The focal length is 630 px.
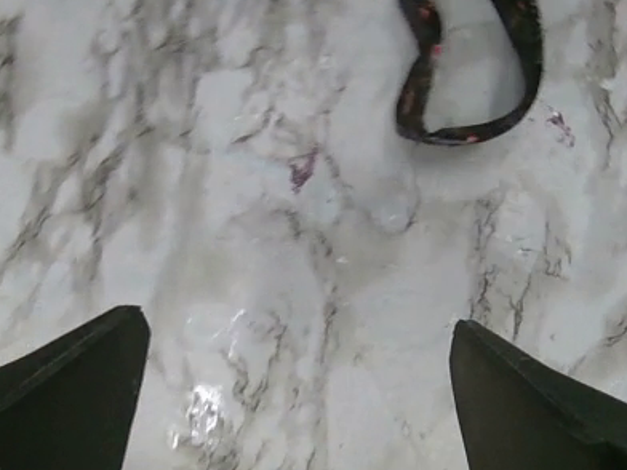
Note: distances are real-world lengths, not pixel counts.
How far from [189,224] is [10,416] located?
0.241 m

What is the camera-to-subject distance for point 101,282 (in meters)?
0.322

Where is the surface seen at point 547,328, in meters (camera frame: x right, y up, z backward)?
(0.120, -0.048, -0.320)

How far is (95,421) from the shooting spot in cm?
11.7

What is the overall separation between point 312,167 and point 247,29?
8.0 cm

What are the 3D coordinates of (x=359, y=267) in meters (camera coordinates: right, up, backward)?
(0.023, -0.017, -0.322)

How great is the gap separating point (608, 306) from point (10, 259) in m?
0.311

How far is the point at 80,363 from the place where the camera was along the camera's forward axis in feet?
0.360

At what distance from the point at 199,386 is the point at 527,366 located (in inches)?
9.53

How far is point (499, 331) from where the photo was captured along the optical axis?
0.320m

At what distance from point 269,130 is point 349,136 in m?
0.041

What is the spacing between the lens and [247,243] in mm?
323

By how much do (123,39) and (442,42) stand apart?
164 mm

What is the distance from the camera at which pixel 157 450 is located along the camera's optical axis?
0.317 m

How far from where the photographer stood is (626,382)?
12.54 inches

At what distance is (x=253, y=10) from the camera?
0.330m

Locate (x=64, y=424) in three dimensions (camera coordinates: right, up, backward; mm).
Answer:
(-42, -32, -103)

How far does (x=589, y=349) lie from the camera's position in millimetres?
320
